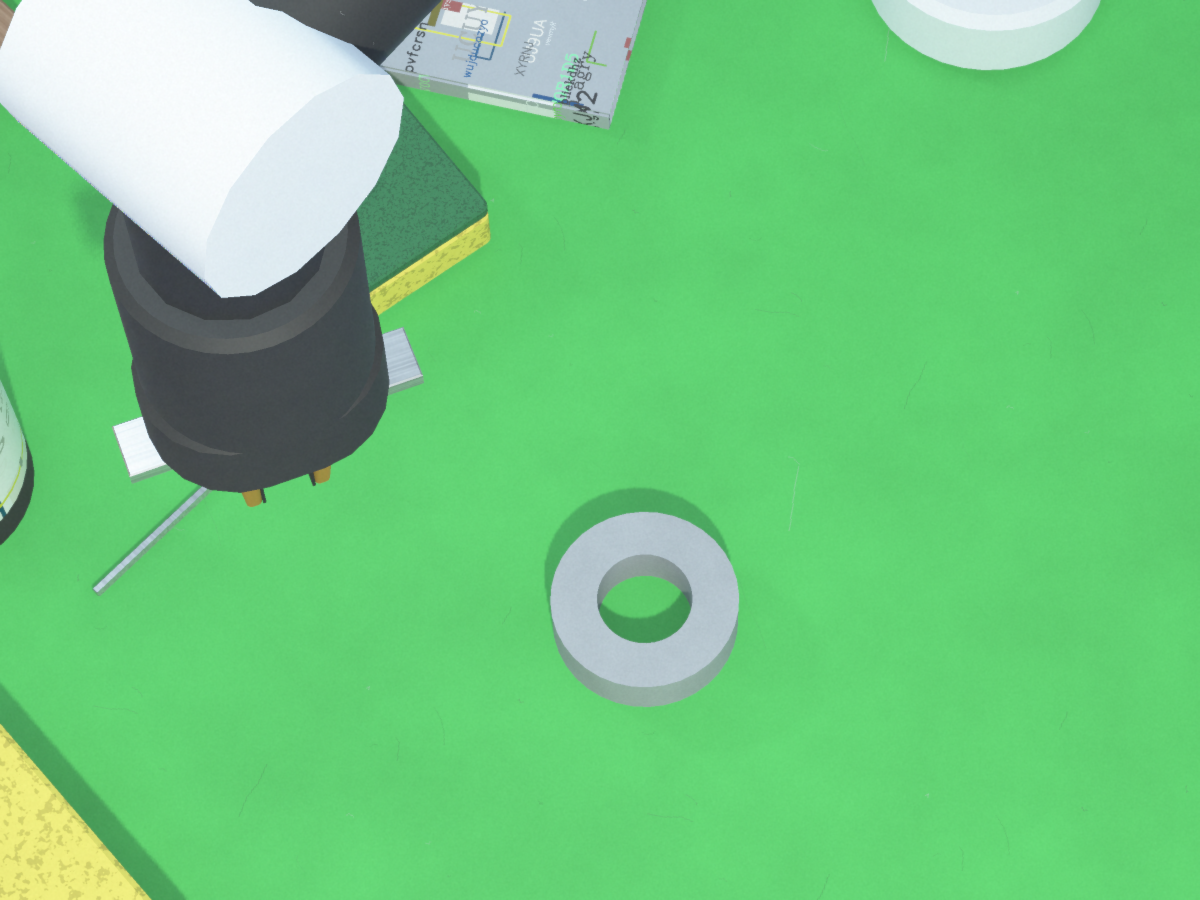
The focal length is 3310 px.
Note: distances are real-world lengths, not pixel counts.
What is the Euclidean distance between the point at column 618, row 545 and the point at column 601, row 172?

~0.155 metres

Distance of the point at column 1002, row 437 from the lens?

~1.148 metres

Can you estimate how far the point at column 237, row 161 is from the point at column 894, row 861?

~0.414 metres

